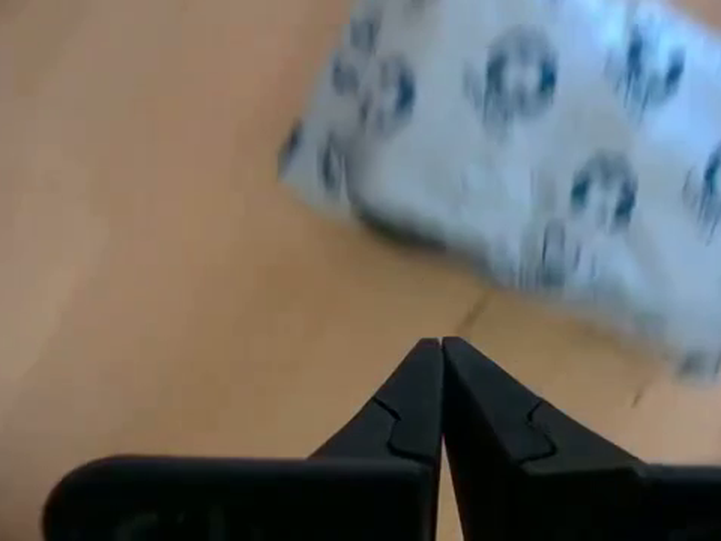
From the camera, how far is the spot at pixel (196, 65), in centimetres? 18.4 cm.
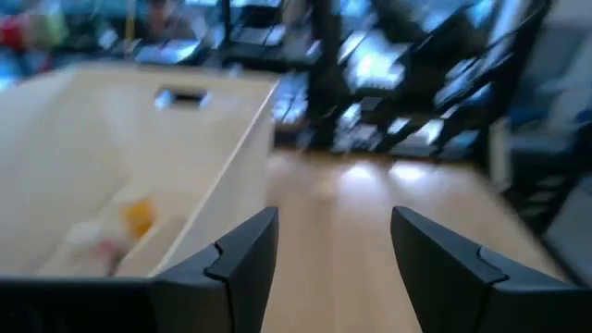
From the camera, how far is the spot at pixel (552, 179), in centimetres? 66.0 cm.
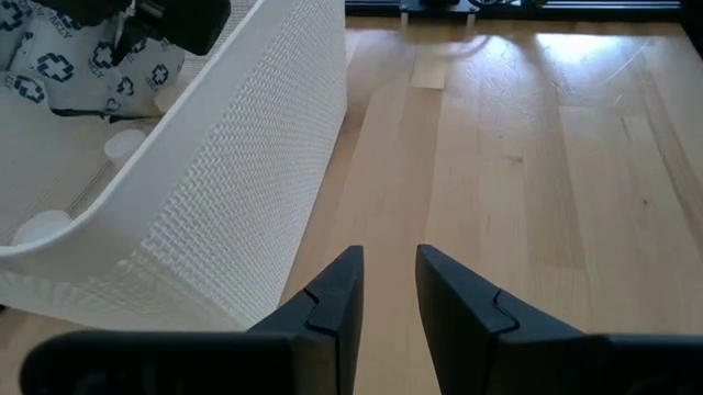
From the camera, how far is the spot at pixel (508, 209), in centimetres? 34.9 cm.
